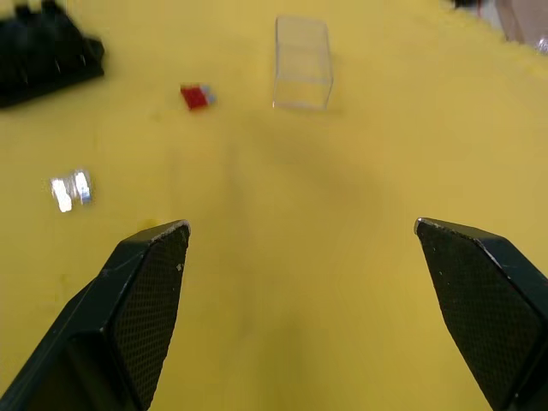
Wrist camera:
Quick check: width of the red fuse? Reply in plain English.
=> The real-world width of the red fuse is close to 1.7 cm.
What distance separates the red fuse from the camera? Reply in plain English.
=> The distance between the lens and the red fuse is 21.9 cm.
